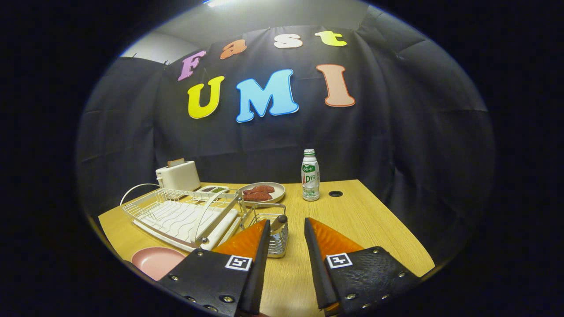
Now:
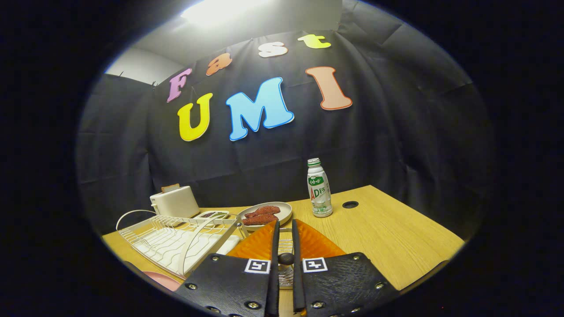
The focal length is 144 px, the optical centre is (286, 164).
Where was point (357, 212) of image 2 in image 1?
[339, 201]
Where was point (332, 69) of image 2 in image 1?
[342, 68]
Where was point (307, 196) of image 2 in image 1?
[299, 181]
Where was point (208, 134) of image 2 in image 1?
[216, 114]
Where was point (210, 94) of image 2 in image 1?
[222, 77]
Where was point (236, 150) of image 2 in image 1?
[241, 132]
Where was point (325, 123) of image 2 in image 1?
[327, 118]
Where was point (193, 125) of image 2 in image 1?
[202, 104]
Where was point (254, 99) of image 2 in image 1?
[264, 86]
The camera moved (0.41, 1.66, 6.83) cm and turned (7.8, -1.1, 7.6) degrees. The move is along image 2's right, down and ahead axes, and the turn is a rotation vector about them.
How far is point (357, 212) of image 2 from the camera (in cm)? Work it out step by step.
Match in image 1: (339, 201)
Lens distortion: too large to triangulate
Estimated depth ≈ 36.8 cm
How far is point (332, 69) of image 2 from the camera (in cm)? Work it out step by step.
Match in image 1: (342, 68)
Lens distortion: too large to triangulate
Estimated depth ≈ 56.2 cm
